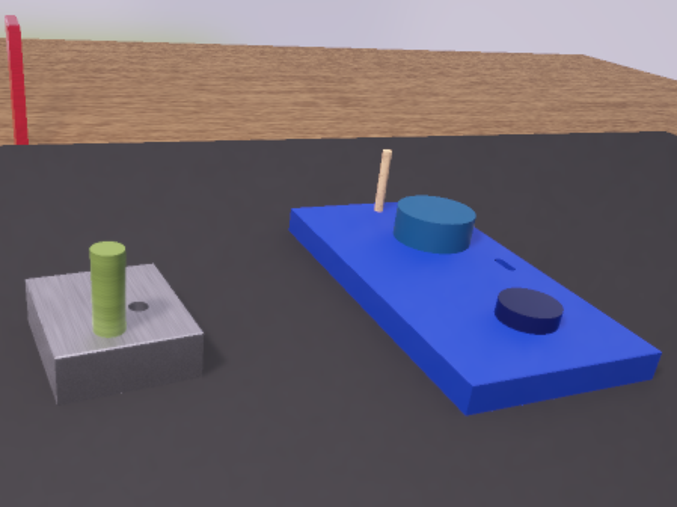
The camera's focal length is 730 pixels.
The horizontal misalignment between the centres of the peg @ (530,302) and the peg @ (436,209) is 95 millimeters.
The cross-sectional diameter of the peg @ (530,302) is 30 millimeters.
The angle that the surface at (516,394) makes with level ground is 90°.
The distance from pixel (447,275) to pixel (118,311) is 179 millimeters.
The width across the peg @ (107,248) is 13 millimeters.
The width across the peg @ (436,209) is 45 millimeters.
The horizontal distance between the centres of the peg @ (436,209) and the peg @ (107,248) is 209 millimeters.
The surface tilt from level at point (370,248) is 0°.
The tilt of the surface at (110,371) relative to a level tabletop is 90°.
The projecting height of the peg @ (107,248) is 35 millimeters.
